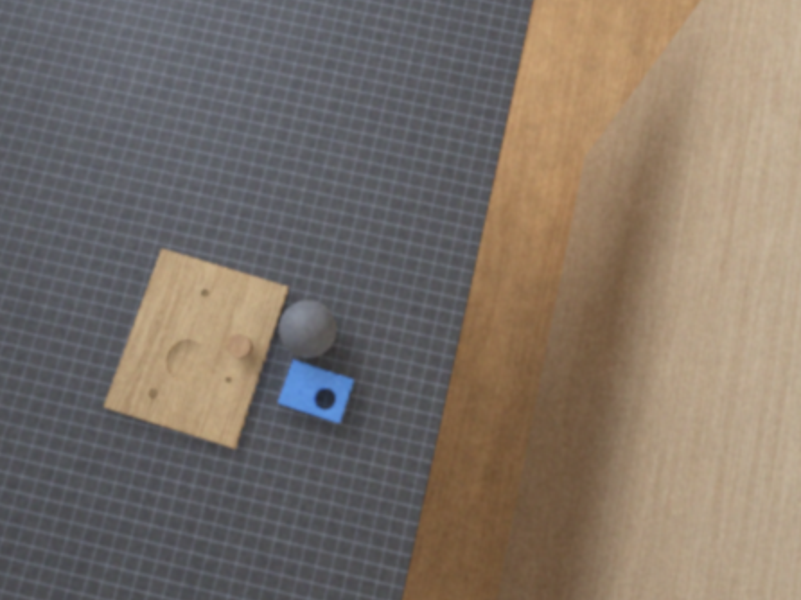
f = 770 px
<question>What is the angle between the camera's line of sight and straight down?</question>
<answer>Around 9 deg</answer>
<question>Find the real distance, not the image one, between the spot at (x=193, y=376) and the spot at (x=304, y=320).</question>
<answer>Around 0.139 m</answer>
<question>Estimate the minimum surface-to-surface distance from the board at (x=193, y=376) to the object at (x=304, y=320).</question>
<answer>Around 0.013 m</answer>
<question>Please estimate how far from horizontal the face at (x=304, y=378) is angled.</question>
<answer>Around 0 deg</answer>
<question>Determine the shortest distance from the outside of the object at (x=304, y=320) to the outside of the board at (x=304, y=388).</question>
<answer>Around 0.007 m</answer>
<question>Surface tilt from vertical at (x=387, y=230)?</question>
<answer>Around 90 deg</answer>
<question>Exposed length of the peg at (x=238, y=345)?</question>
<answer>Around 0.016 m</answer>
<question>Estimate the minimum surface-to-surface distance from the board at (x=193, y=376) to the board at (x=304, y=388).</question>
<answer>Around 0.029 m</answer>
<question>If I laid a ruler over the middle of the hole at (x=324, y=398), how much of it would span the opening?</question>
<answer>Around 0.022 m</answer>
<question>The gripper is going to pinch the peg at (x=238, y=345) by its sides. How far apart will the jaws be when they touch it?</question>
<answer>Around 0.024 m</answer>
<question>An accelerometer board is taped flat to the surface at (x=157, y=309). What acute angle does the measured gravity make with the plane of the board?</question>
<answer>Around 90 deg</answer>
